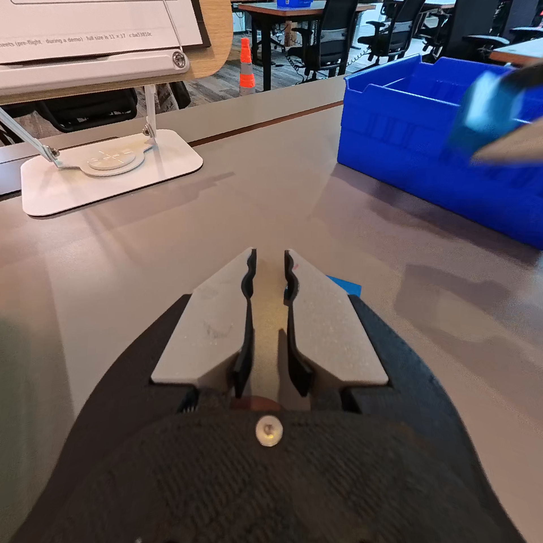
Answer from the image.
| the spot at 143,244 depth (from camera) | 24.3 centimeters |
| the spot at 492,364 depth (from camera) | 17.1 centimeters |
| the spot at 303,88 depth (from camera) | 58.5 centimeters |
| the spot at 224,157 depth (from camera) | 36.1 centimeters |
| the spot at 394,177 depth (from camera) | 30.4 centimeters |
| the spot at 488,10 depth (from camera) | 148.2 centimeters |
